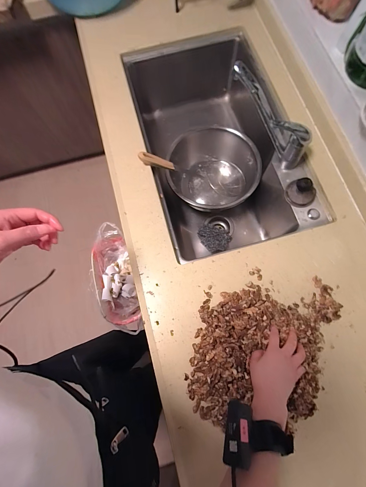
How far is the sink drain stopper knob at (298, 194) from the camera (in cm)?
58.8
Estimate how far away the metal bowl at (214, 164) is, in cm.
78.3
